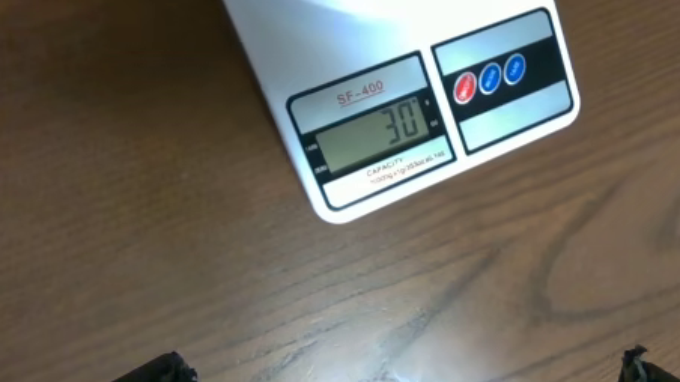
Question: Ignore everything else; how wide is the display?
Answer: about 2 centimetres

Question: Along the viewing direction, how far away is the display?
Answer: about 23 centimetres

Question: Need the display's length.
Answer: about 5 centimetres

